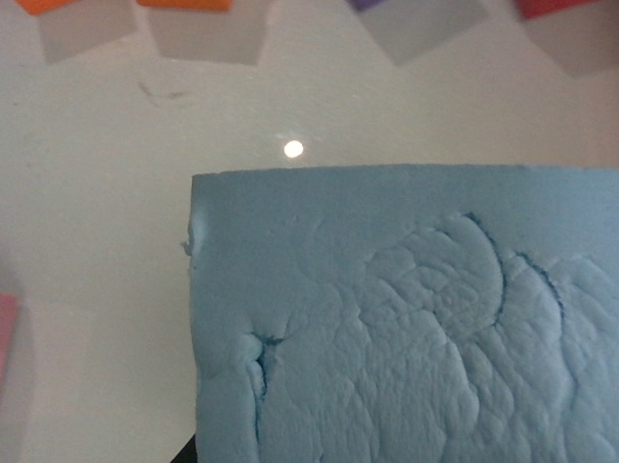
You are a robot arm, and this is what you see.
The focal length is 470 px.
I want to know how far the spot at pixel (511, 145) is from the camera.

The spot at pixel (511, 145) sits about 22.5 centimeters away.

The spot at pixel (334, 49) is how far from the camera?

Roughly 26.1 centimeters from the viewpoint.

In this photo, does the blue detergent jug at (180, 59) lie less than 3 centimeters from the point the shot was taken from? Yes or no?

No blue detergent jug in view, so I can't say.

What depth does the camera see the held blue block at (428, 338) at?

I'd estimate 5.6 centimeters.

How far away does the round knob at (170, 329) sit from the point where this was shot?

I can't find the round knob in this picture.

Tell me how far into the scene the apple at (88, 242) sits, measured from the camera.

I can't tell, because I don't see any apple.

